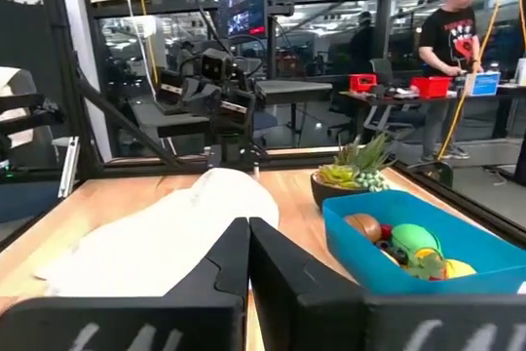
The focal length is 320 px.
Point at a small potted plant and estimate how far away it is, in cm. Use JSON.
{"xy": [350, 176], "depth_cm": 49.5}
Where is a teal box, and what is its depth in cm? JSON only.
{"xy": [469, 244], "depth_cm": 34.4}
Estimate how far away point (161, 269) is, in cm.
38.7
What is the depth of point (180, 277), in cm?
36.9
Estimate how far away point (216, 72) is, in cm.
57.6
